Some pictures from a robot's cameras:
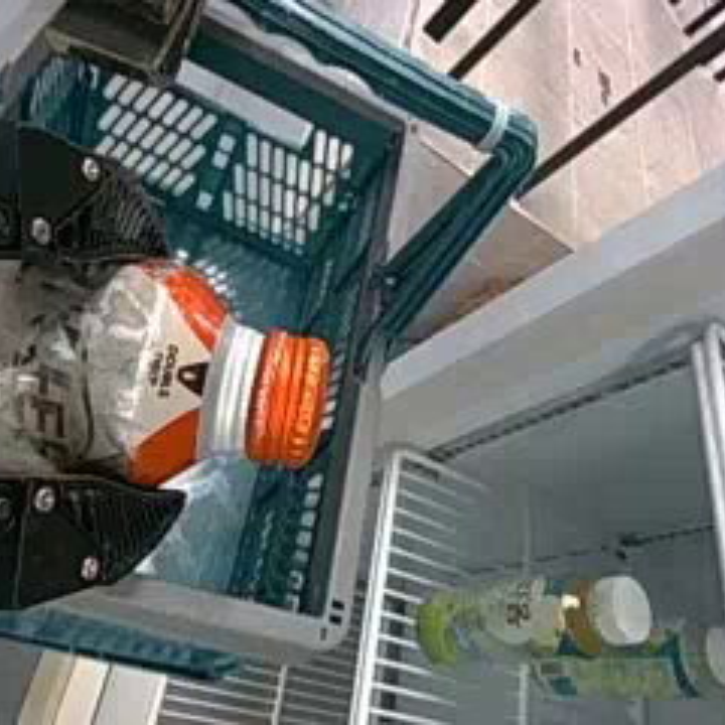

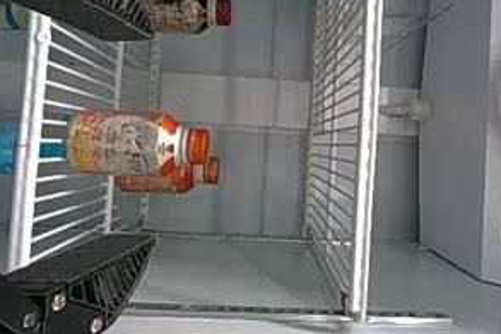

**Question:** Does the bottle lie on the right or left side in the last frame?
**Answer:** left

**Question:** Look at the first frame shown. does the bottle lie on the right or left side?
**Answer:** right

